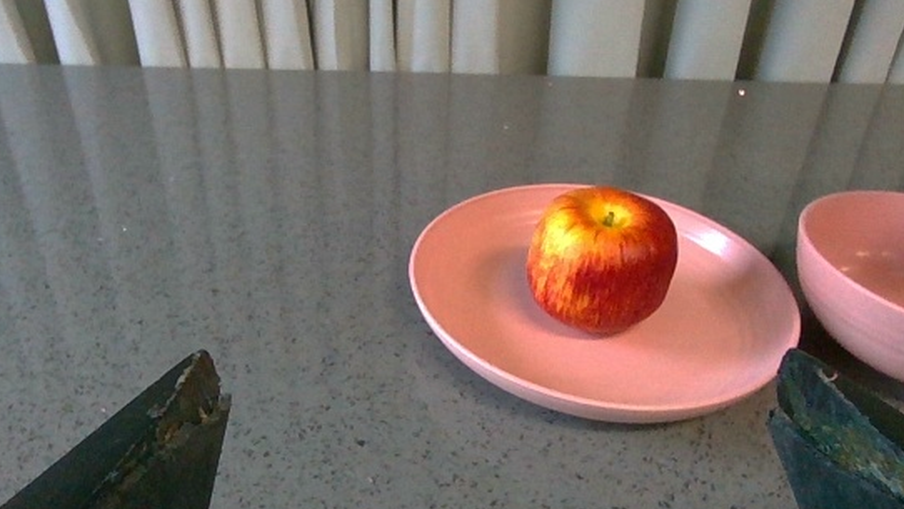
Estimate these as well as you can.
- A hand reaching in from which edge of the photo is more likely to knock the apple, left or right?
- Right.
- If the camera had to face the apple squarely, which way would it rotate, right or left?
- Right.
